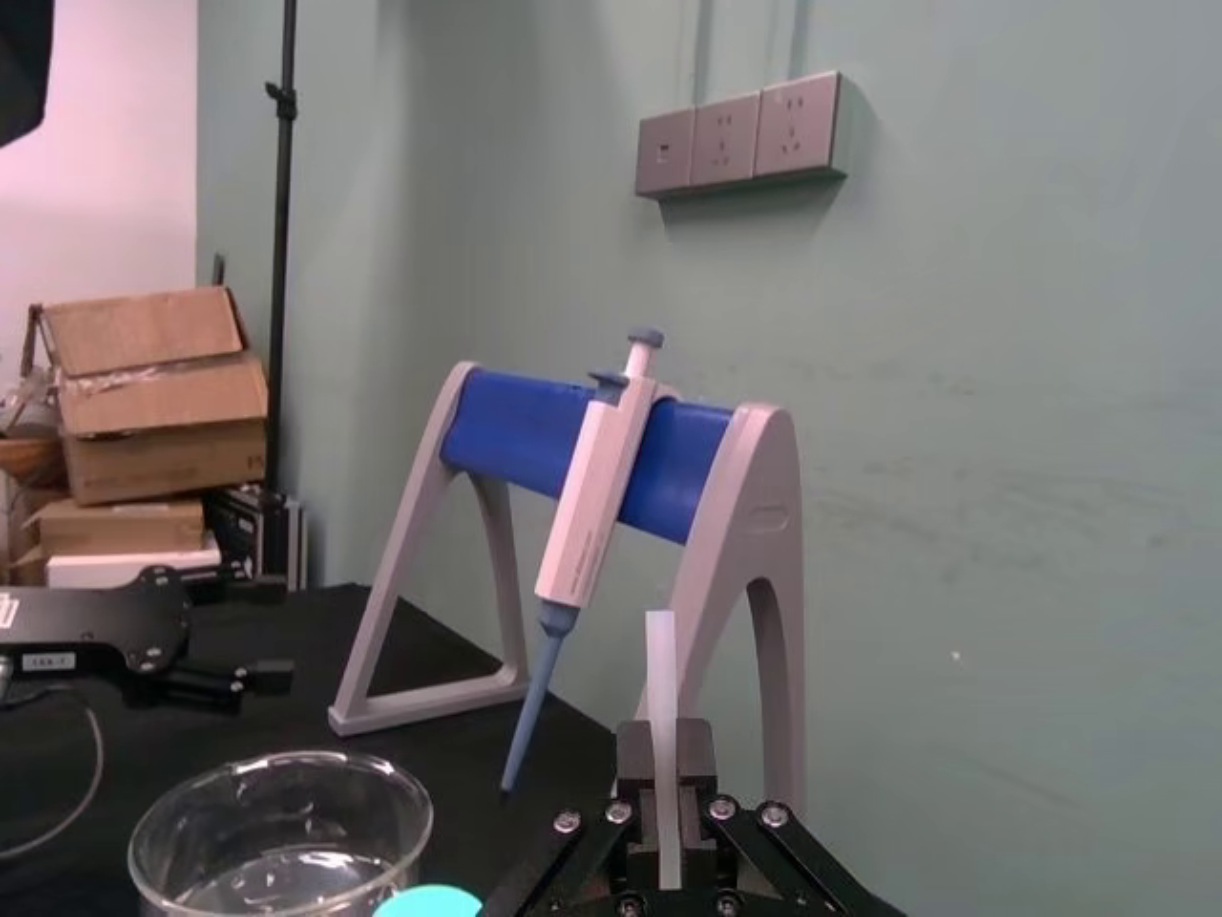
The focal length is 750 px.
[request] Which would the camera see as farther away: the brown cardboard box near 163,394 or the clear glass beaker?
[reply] brown cardboard box
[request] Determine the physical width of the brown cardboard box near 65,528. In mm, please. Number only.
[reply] 96
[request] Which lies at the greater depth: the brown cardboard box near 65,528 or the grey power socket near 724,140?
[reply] brown cardboard box
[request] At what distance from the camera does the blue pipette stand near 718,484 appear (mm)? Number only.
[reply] 337
